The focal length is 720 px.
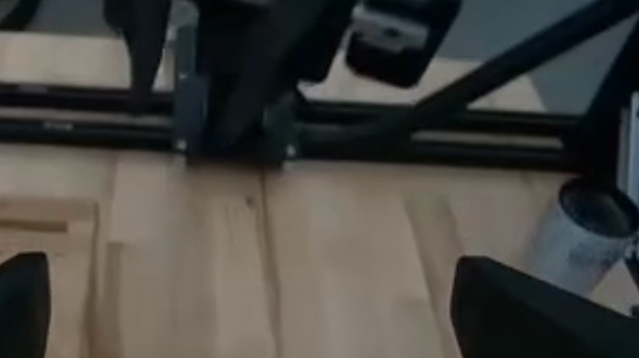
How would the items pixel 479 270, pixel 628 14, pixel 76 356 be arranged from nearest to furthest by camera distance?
pixel 479 270, pixel 76 356, pixel 628 14

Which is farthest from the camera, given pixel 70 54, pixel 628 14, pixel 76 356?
pixel 70 54

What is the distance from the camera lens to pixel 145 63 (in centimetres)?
26.8

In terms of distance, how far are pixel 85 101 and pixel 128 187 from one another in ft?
0.40

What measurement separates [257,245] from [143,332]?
0.445ft

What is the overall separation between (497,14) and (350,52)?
2.67 metres

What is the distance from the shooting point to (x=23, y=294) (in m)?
0.09

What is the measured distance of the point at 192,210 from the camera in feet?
2.18

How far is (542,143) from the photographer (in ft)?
2.69

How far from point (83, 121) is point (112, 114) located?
0.03m

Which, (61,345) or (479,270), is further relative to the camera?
(61,345)

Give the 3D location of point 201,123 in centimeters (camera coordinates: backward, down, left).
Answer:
(-70.8, -5.5, 11.9)

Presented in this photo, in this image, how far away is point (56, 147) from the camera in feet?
2.26

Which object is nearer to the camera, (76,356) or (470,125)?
(76,356)

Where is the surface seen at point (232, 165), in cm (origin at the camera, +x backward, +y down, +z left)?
(-71.7, -1.3, 8.9)

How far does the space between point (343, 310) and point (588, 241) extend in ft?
0.66

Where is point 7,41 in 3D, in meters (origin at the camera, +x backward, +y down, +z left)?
(-0.791, -0.161, 0.362)

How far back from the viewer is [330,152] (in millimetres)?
746

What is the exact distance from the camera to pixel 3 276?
0.09 meters

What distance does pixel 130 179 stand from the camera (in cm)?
67.8

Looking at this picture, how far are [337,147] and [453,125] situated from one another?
0.14 meters

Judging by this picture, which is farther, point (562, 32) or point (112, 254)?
point (562, 32)

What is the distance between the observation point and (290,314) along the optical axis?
0.60 metres
